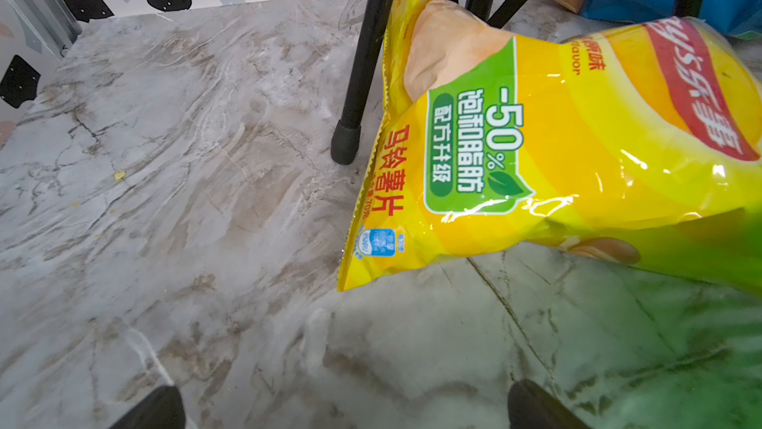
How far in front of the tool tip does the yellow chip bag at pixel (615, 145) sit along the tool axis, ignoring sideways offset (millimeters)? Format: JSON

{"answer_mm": 49}

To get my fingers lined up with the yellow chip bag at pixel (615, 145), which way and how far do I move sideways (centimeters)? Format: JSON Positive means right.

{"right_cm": 9.3}

